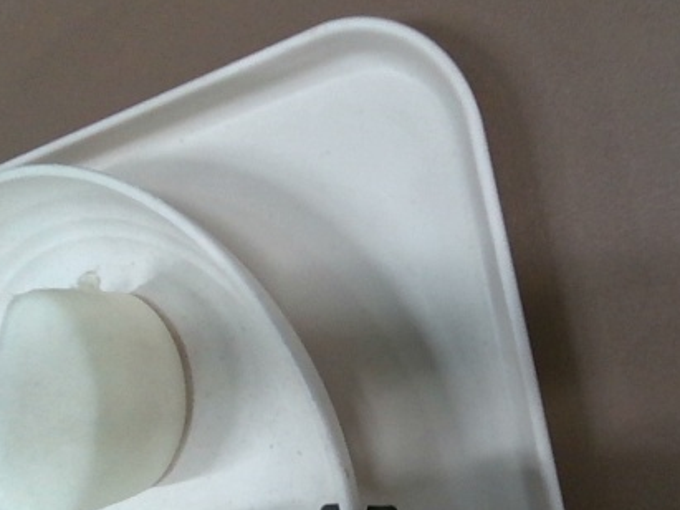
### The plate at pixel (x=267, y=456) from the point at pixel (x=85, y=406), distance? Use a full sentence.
A string stretched from the plate at pixel (x=267, y=456) to the point at pixel (x=85, y=406) would measure 5.0 cm.

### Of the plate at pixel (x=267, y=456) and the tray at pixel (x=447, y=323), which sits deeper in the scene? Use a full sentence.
Of the plate at pixel (x=267, y=456) and the tray at pixel (x=447, y=323), the more remote from the camera is the plate.

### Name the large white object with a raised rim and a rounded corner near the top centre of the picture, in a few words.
a white tray

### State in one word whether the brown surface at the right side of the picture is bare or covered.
Bare

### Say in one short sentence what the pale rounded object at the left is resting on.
It is resting on a round white dish.

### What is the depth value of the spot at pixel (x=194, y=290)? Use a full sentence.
The spot at pixel (x=194, y=290) appears at a camera distance of 19.3 cm.

